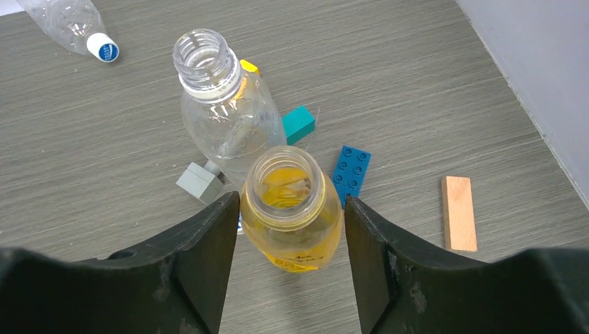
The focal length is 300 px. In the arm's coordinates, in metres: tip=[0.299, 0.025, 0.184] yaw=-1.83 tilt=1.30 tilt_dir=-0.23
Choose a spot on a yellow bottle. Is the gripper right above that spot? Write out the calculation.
Yellow bottle: at (285, 233)
Going straight down, the gripper lands at: (290, 202)
Error right in the picture ≈ -0.002 m
Error up in the picture ≈ -0.016 m
Picture right, in the arm's axes = (cos(yaw), sin(yaw)) = (cos(-1.83), sin(-1.83)) = (-0.256, -0.967)
Picture up, in the arm's axes = (-sin(yaw), cos(yaw)) = (0.967, -0.256)
Move = error right * picture right + error up * picture up = -0.002 * (-0.256, -0.967) + (-0.016) * (0.967, -0.256) = (-0.015, 0.006) m
New position = tip + move = (0.299, 0.025) + (-0.015, 0.006) = (0.284, 0.031) m
Distance to move = sqrt((-0.015)^2 + 0.006^2) = 0.016 m
Lined up (within 0.02 m)? 0.016 < 0.02, so yes
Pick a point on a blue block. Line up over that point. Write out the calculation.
Blue block: at (354, 158)
Going straight down, the gripper lands at: (290, 202)
Error right in the picture ≈ 0.051 m
Error up in the picture ≈ 0.094 m
Picture right, in the arm's axes = (cos(yaw), sin(yaw)) = (cos(-1.83), sin(-1.83)) = (-0.256, -0.967)
Picture up, in the arm's axes = (-sin(yaw), cos(yaw)) = (0.967, -0.256)
Move = error right * picture right + error up * picture up = 0.051 * (-0.256, -0.967) + 0.094 * (0.967, -0.256) = (0.078, -0.073) m
New position = tip + move = (0.299, 0.025) + (0.078, -0.073) = (0.377, -0.048) m
Distance to move = sqrt(0.078^2 + (-0.073)^2) = 0.107 m
Already lined up (within 0.02 m)? 0.107 >= 0.02, so no
